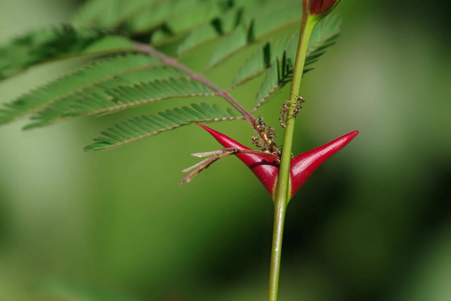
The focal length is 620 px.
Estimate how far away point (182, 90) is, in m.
0.19
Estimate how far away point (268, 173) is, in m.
0.13
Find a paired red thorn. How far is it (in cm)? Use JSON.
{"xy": [296, 166], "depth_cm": 12.7}
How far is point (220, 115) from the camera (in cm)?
16.7
